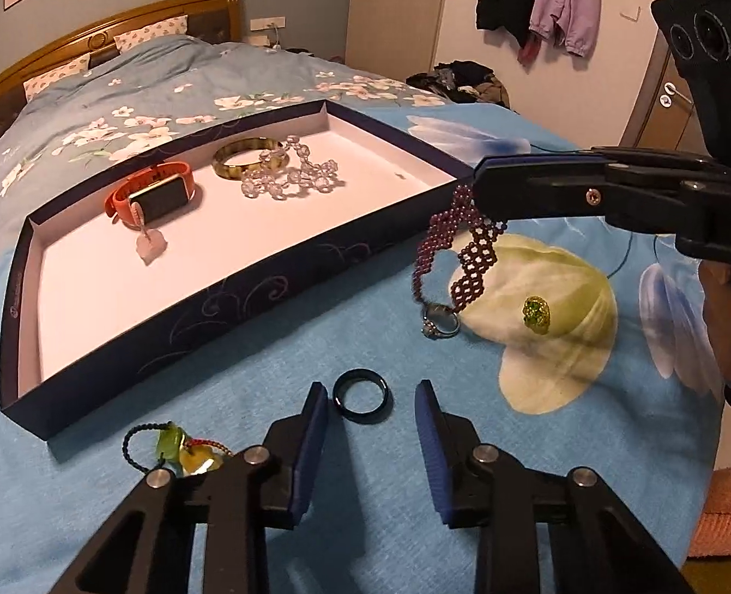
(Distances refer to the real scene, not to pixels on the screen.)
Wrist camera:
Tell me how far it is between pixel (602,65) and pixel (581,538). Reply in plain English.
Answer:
Pixel (602,65) and pixel (581,538) are 165.9 centimeters apart.
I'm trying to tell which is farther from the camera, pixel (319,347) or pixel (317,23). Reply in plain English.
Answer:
When pixel (319,347) and pixel (317,23) are compared by camera distance, the farther is pixel (317,23).
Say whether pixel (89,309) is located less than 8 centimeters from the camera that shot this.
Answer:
No
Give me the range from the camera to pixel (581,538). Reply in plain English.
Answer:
Pixel (581,538) lies at roughly 4.4 centimeters from the camera.
